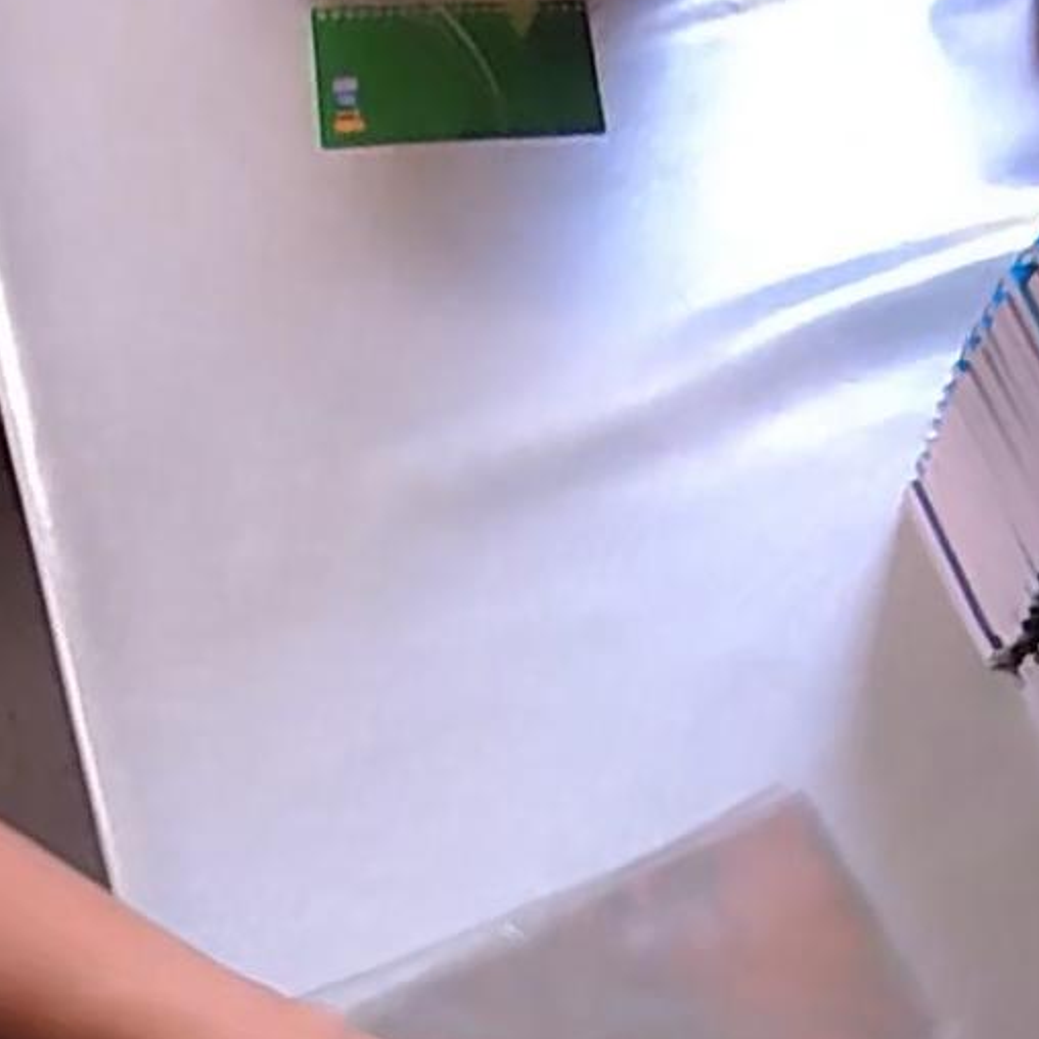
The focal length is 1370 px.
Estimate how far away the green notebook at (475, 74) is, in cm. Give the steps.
Edges: (313, 82), (598, 70)
Physical size ~ 13.3 cm
Size in the image = sqrt((598 - 313)**2 + (82 - 70)**2) = 285 px
Distance = focal length * physical size / size in the image = 1370 * 13.3 / 285 = 63.9 cm
